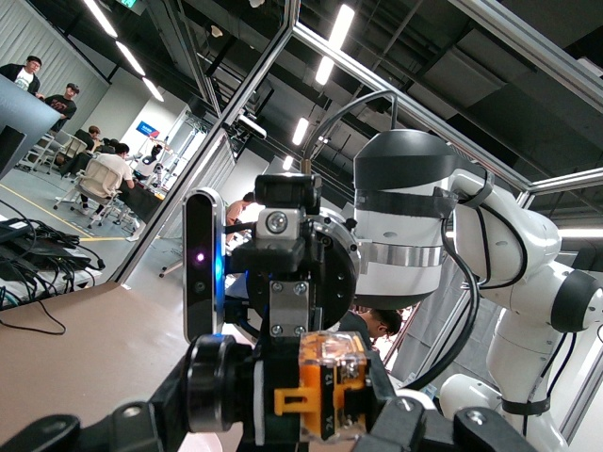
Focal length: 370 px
Q1. For the surface at (367, 223) and the surface at (90, 344), whose distance to the camera is larger?
A1. surface at (90, 344)

Q2. I'd like to know the distance between the surface at (381, 153) and the surface at (179, 417). (Unit: centimeters) No need to be exact.
A2. 29

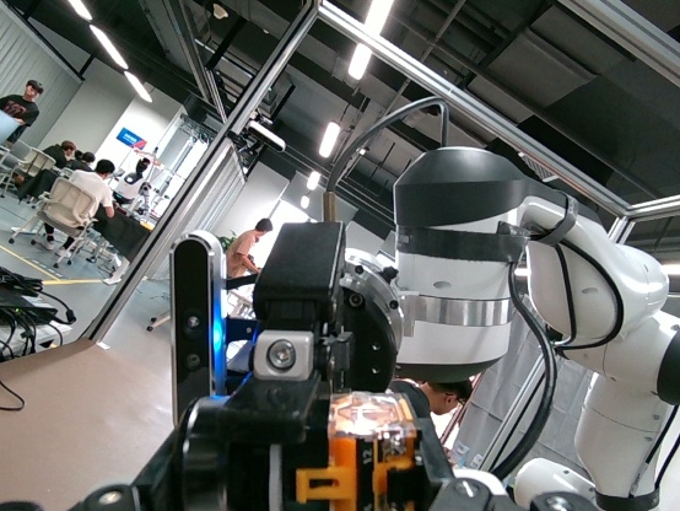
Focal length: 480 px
Q3. For the surface at (313, 242) and the surface at (334, 467), whose distance to the camera is larger?
A3. surface at (313, 242)

Q4. I'd like to know the distance between the surface at (572, 270) and the surface at (629, 215). (Unit: centimeters) No need to be exact.
A4. 115

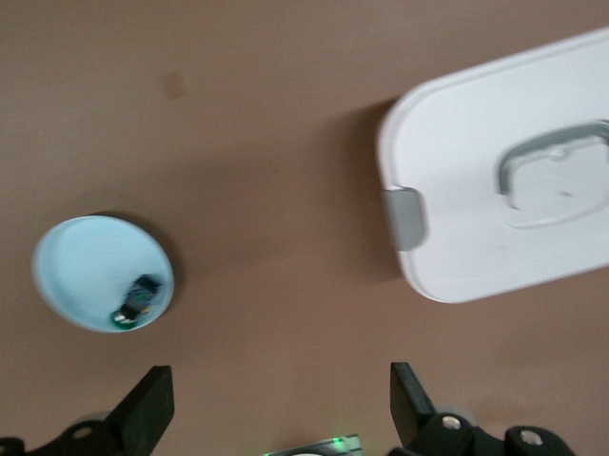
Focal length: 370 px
Q5. For the surface at (167, 69) and the surface at (175, 295), whose distance to the camera is larger?
A5. surface at (175, 295)

Q6. I'd like to know the distance between the surface at (522, 68) and the surface at (177, 83). (Unit: centimeters) No need to be exact.
A6. 38

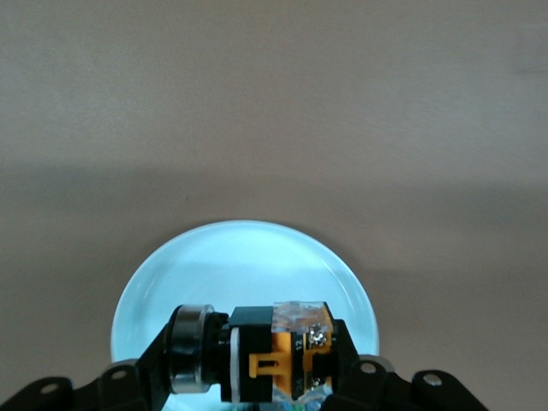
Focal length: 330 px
Q7. For the surface at (276, 331) and the surface at (462, 90), whose distance to the camera is larger?
A7. surface at (462, 90)

Q8. I'd like to know the distance between the surface at (365, 98) and the surface at (462, 90). (Unit: centimeters) No need to be exact.
A8. 6

